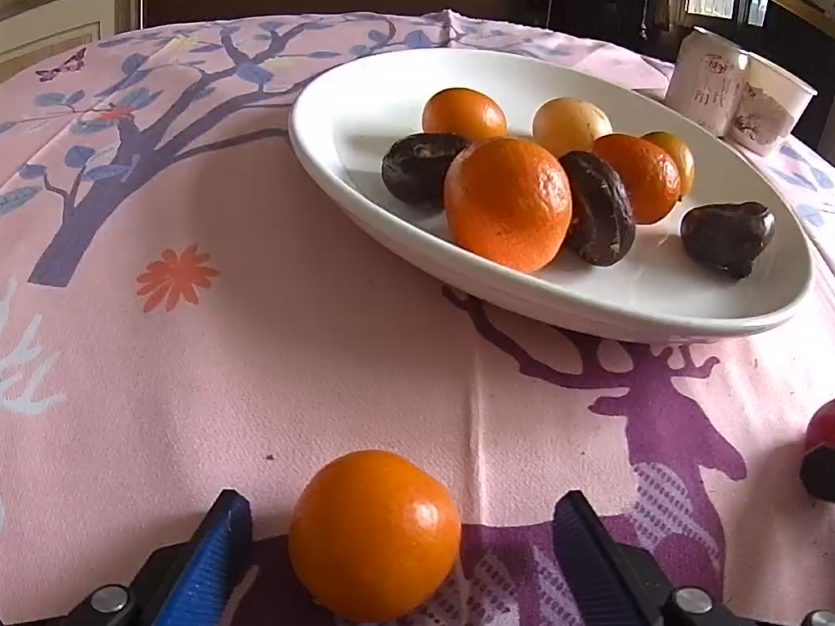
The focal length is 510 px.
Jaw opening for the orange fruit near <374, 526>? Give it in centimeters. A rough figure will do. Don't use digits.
three centimetres
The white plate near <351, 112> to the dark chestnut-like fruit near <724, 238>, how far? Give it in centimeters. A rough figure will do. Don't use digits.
eighteen centimetres
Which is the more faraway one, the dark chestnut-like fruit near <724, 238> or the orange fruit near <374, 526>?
the dark chestnut-like fruit
